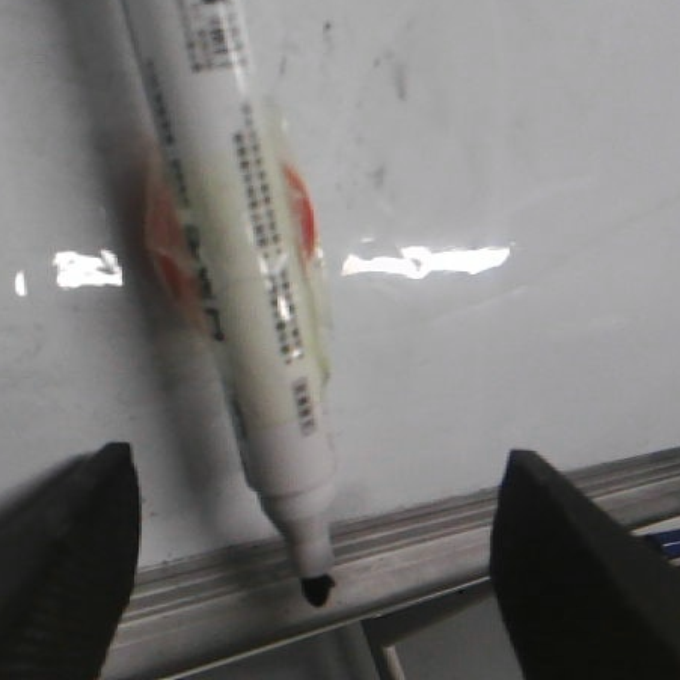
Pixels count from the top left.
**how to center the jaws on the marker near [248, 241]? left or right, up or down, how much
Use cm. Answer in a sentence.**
The end effector points straight at the marker near [248, 241] after shifting 1.0 cm left and 4.0 cm up.

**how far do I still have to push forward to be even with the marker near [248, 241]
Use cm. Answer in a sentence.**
In the gripper's forward direction, the gap from the tips to the marker near [248, 241] measures 0.5 cm.

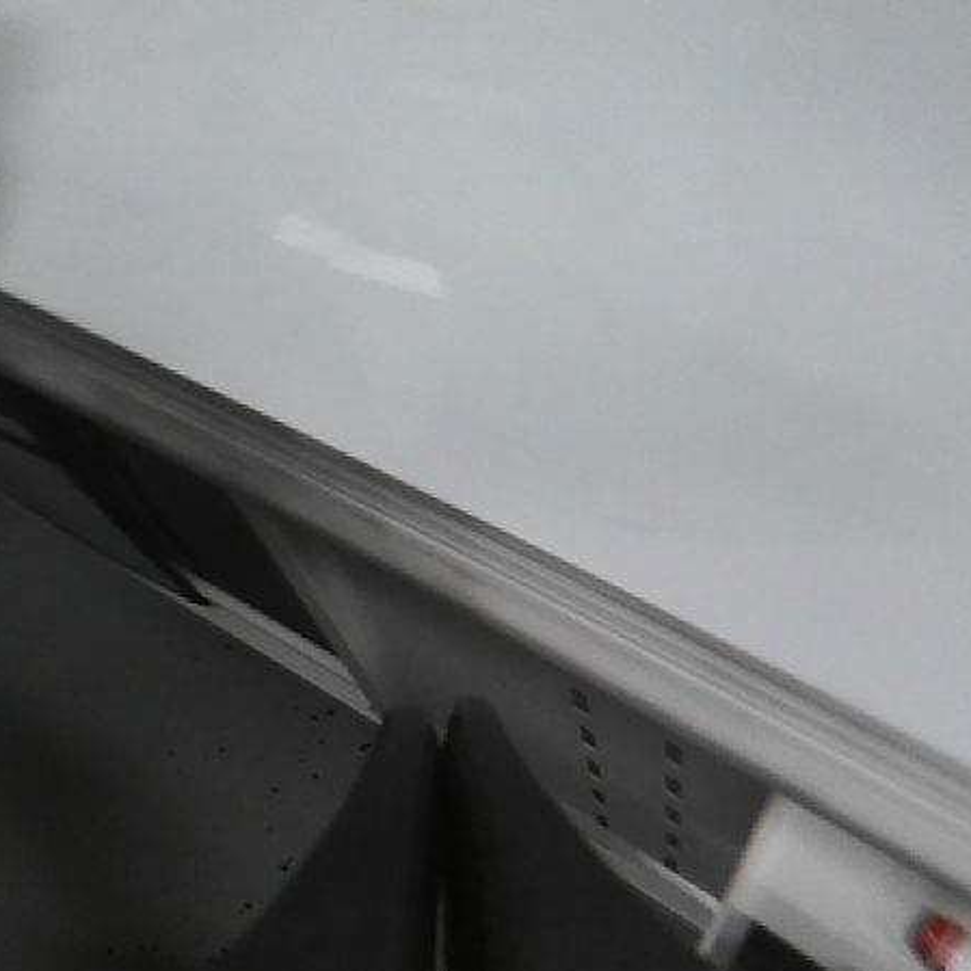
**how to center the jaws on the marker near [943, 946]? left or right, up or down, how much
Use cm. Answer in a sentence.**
The end effector points straight at the marker near [943, 946] after shifting 14.4 cm right and 15.7 cm down.

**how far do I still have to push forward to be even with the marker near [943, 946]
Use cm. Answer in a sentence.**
In the gripper's forward direction, the gap from the tips to the marker near [943, 946] measures 14.0 cm.

